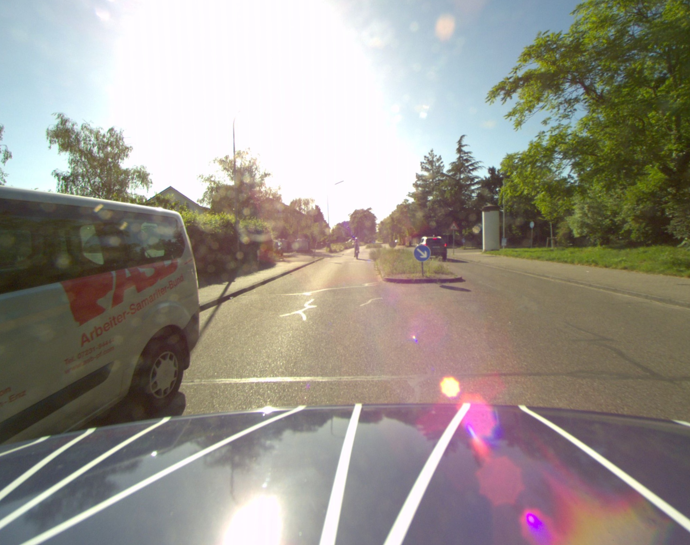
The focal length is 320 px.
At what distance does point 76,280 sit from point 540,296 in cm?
1010

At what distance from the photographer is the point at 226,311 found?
324 inches

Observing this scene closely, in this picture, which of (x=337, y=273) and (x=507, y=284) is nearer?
(x=507, y=284)

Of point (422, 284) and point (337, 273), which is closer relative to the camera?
point (422, 284)

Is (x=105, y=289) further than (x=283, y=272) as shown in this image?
No

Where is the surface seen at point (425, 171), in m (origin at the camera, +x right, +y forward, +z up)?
(15.50, 58.89, 19.40)

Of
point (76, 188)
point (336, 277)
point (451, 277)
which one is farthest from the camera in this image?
point (76, 188)

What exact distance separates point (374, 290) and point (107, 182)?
37.4m

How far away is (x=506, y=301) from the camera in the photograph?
26.6 ft

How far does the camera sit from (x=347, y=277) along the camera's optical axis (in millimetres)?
13820

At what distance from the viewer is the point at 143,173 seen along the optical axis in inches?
1496

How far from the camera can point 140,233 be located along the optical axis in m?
3.16

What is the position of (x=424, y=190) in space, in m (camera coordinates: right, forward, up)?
(15.49, 59.95, 15.87)

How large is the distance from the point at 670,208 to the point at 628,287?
5217mm

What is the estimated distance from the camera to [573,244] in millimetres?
20154

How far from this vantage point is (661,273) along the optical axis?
1059 cm

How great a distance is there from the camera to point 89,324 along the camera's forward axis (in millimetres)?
2477

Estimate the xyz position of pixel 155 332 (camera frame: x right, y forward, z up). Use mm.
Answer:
(-1749, 3106, -538)

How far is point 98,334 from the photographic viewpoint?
2531 mm

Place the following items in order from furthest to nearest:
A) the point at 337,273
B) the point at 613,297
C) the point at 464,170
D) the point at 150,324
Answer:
1. the point at 464,170
2. the point at 337,273
3. the point at 613,297
4. the point at 150,324

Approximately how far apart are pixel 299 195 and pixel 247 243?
28.8 m

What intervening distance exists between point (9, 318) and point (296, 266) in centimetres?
1747

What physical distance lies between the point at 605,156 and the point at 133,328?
15664 millimetres
